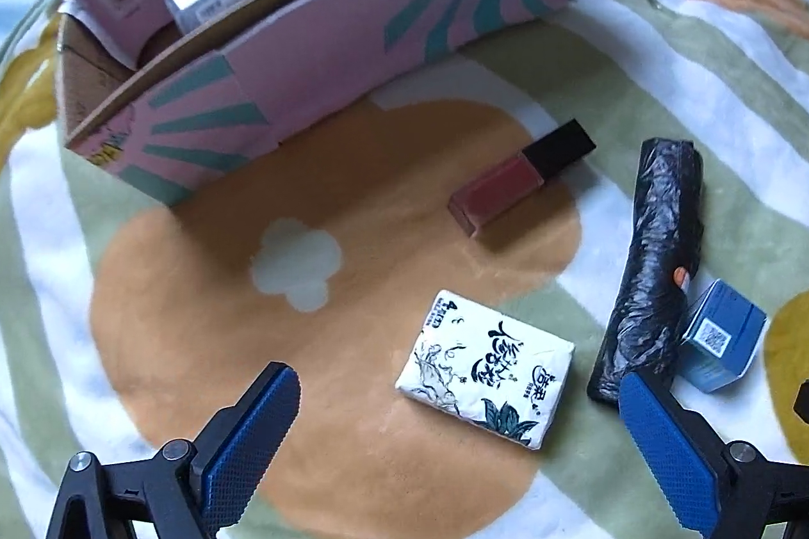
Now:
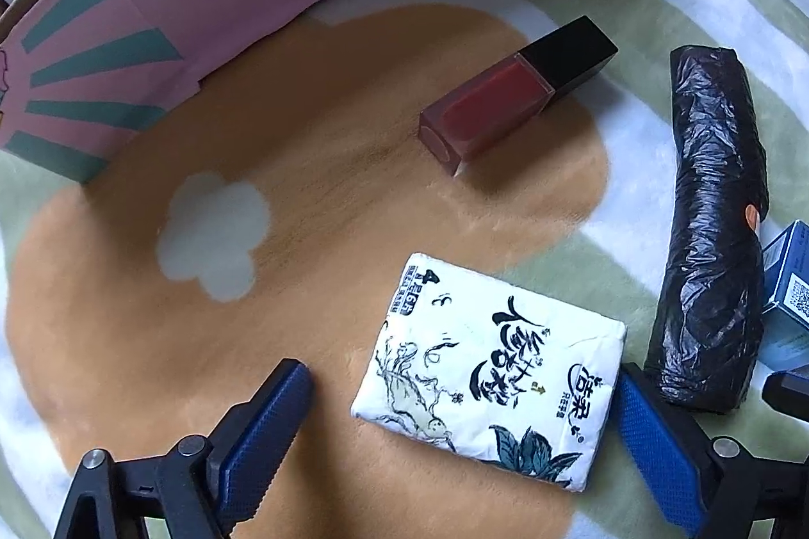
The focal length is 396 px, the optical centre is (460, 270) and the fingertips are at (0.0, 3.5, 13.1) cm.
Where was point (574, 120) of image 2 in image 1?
[560, 199]
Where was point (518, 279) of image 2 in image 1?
[508, 310]
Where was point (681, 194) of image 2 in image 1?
[630, 257]
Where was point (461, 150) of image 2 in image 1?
[475, 221]
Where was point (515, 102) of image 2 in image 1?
[515, 190]
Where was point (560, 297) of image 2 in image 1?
[534, 324]
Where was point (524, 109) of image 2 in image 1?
[521, 195]
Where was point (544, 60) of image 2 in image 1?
[539, 157]
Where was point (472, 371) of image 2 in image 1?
[473, 364]
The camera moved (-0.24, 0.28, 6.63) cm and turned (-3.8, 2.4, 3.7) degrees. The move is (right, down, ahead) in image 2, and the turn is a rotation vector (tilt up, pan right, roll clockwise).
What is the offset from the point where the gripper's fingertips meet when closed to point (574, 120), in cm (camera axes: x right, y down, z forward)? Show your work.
Match in image 1: (560, 199)
Lens distortion: too large to triangulate
Depth by eye ≈ 13.8 cm
Right of the camera ≈ 4.4 cm
Down from the camera ≈ -5.7 cm
From the fingertips = (right, down, depth) - fingertips = (4.4, -5.7, 13.8) - (0.0, 3.5, 13.1) = (4.4, -9.2, 0.7) cm
Between the fingers? no
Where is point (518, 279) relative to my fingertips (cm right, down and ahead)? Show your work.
Match in image 1: (508, 310)
Lens distortion: small
Without the rotation = (508, 310) rotated by (3.8, -2.4, -3.7) degrees = (493, 281)
Shift in x = 493 - 518 = -25 px
Pixels from centre = 493 - 460 = 33 px
Depth = (focal length × move right - pixels from centre × move ahead) / shift = (396 × (-0.24) - 33 × 6.63) / (-25) = (-95.04 - 218.79) / (-25) = -313.83 / (-25) = 12.6 cm
Right of the camera = (x - centre x) × depth / focal length = (518 - 460) × 12.6 / 396 = 1.8 cm
Down from the camera = (y - centre y) × depth / focal length = (279 - 270) × 12.6 / 396 = 0.3 cm
From the fingertips = (right, down, depth) - fingertips = (1.8, 0.3, 12.6) - (0.0, 3.5, 13.1) = (1.8, -3.2, -0.5) cm
Between the fingers? no
